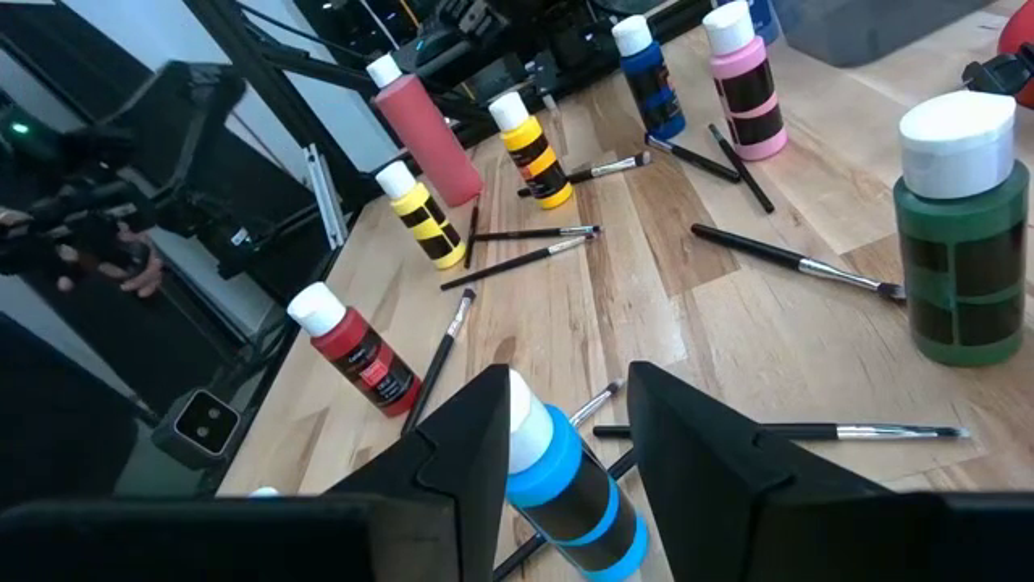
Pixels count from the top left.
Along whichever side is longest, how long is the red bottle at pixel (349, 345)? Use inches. Looks like 4.0 inches.
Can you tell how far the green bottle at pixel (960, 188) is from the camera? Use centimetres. 15.7 centimetres or so.
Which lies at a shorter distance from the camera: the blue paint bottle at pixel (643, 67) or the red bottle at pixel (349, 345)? It's the red bottle.
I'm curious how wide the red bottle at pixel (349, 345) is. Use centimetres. Best guess: 3.1 centimetres.
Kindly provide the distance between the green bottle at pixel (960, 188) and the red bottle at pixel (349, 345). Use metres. I'd say 0.297 metres.
